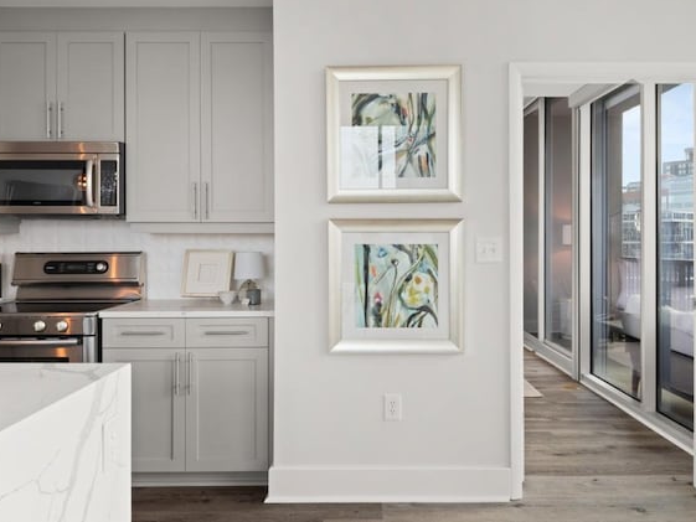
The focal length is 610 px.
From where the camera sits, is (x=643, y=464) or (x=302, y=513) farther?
(x=643, y=464)

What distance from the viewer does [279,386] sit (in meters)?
2.99

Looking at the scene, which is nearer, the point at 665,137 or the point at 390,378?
the point at 390,378

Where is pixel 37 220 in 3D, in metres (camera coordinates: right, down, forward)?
(-1.90, -0.25, 3.80)

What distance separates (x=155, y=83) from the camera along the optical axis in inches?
136

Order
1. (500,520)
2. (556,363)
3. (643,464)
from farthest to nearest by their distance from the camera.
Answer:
(556,363), (643,464), (500,520)

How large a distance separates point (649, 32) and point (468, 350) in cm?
175

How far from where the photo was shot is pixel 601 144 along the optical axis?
4890mm

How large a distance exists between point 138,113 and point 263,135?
28.2 inches

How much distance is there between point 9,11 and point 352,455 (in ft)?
10.1

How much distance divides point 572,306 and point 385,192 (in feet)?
10.3

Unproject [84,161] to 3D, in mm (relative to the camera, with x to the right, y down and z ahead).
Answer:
(-1461, -552, 3441)

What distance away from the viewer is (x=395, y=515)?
110 inches

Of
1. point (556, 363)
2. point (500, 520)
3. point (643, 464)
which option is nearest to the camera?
point (500, 520)

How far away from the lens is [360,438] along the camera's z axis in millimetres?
2982

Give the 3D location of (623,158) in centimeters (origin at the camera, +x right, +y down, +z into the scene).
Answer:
(201, -75, 446)

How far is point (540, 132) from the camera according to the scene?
6382mm

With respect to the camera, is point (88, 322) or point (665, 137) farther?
point (665, 137)

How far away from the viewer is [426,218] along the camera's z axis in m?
2.95

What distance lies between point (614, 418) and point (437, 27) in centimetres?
292

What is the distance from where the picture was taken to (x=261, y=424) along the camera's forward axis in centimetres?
311

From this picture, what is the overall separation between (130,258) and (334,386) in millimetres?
1601

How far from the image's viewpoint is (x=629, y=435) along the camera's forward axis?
3853 mm
